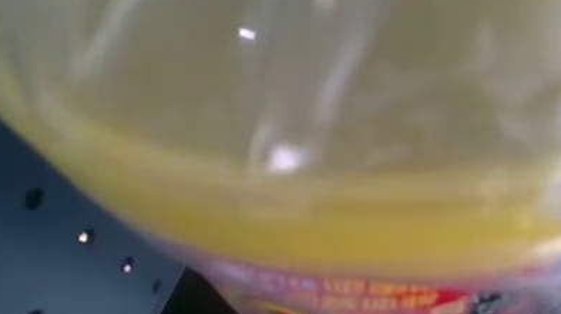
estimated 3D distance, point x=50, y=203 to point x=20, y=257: 14 millimeters.
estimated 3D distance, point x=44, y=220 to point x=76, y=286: 27 millimeters.
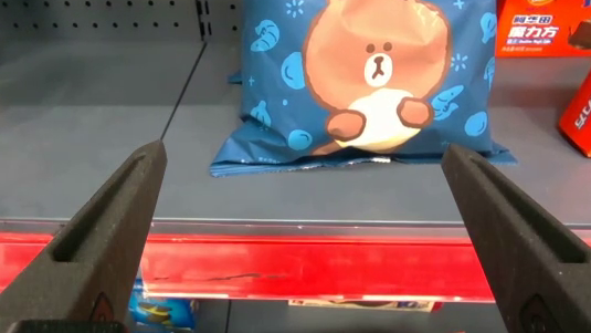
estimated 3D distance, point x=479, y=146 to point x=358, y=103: 95 millimeters.
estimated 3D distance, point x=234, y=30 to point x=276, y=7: 260 millimeters.
